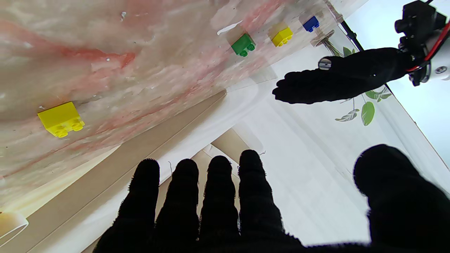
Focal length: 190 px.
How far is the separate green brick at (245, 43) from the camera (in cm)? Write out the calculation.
Actual span ≈ 3.4 cm
Endpoints: (235, 52), (252, 39)
Span in pixels = √((252 − 235)² + (52 − 39)²) = 21 px
Distance from the camera = focal length × actual span ÷ span in pixels = 190 × 3.4 ÷ 21 = 30.8 cm
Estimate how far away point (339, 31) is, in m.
0.927
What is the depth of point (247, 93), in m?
0.681
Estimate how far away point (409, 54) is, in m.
0.268
